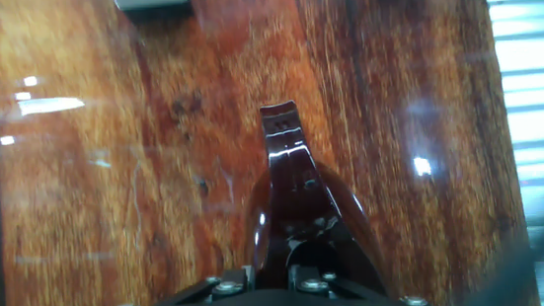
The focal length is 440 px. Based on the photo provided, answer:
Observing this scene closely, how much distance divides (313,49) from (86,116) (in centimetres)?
25.3

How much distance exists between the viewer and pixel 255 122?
47.7 centimetres

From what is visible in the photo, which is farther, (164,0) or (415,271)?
(415,271)

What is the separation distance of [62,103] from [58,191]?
0.092 metres

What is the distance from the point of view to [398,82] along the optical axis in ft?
1.595

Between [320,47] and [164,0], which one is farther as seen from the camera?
[320,47]

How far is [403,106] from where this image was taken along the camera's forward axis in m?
0.484

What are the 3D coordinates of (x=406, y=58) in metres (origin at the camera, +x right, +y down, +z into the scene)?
(0.148, -0.104, 0.489)

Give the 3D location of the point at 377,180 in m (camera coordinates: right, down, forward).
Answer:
(0.113, 0.029, 0.476)

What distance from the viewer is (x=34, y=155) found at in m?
0.470

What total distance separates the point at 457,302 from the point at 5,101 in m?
0.518

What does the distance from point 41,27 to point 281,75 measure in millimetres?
261

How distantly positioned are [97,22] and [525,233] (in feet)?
1.677

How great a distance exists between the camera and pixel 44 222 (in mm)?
465

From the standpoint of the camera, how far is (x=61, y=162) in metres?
0.470

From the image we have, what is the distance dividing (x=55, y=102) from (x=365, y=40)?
33.8 cm

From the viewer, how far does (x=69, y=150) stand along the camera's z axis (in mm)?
471

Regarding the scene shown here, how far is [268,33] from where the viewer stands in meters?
0.487

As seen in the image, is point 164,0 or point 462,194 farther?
point 462,194

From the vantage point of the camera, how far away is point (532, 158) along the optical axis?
0.483 m

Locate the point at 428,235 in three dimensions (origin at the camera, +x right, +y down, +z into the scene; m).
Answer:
(0.166, 0.087, 0.472)
